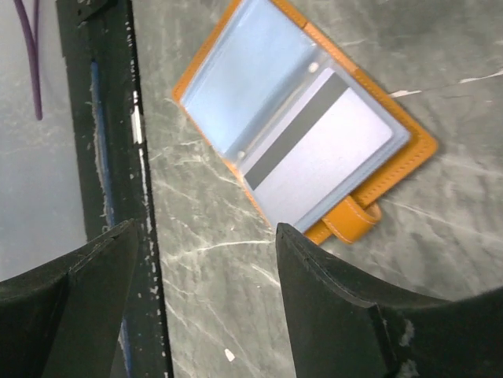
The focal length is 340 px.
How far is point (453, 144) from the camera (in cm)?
16.0
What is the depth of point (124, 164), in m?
0.336
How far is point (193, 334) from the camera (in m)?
0.293
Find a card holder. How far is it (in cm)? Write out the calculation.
Position in the image: (316, 141)
Endpoints: (240, 181), (351, 62)
Apparent size = sqrt((351 - 240)^2 + (181 - 62)^2) = 163 px
True size: about 9.7 cm
Distance from the camera = focal length * true size / apparent size = 340 * 9.7 / 163 = 20.2 cm
